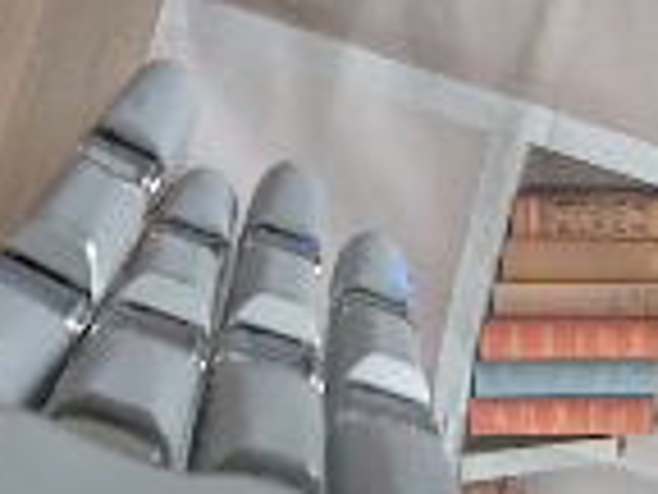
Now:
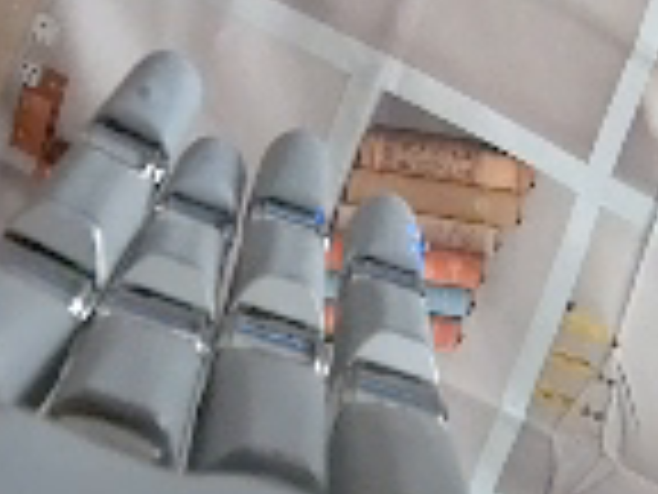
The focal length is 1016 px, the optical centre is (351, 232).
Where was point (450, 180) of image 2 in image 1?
[621, 237]
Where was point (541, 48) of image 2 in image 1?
out of view
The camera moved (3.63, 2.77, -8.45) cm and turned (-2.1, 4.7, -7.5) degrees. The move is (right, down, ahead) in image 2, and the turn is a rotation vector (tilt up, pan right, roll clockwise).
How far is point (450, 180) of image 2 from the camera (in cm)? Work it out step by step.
Same point in image 1: (621, 237)
Lens distortion: small
Corrected for the turn = (621, 237) rotated by (2.1, -4.7, 7.5) degrees = (533, 229)
Shift in x = 533 - 450 = 83 px
Pixels from centre = 533 - 351 = 182 px
Depth = (focal length * move right - pixels from centre * move ahead) / shift = (1016 * 3.63 - 182 * (-8.45)) / 83 = (3688.08 - (-1537.9)) / 83 = 5225.98 / 83 = 63.0 cm
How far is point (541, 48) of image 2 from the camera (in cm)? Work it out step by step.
Same point in image 1: out of view, so can't triangulate
Depth by eye ~ 63.5 cm
